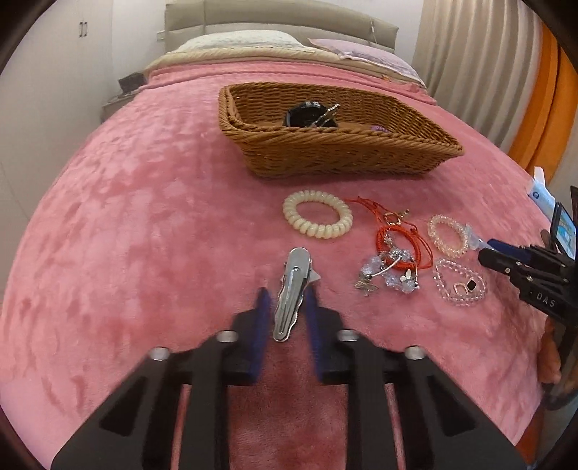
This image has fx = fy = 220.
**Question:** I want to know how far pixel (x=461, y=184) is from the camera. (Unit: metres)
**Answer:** That's 0.259 meters.

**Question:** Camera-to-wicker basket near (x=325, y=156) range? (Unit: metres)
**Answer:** Depth: 0.181 meters.

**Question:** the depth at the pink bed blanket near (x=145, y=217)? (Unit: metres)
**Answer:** I'd estimate 0.154 meters.

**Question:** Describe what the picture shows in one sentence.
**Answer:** A black gripper reaches over a bed with a pink cover, where a silver clip, several bracelets and a wicker basket are laid out, with pillows at the far end.

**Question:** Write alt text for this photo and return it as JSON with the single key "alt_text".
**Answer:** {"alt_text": "A wicker basket, several bracelets and a silver clip on a pink bedspread, with black gripper fingers in the foreground."}

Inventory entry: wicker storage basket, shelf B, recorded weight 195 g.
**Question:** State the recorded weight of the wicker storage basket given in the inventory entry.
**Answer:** The recorded weight of the wicker storage basket is 195 g.

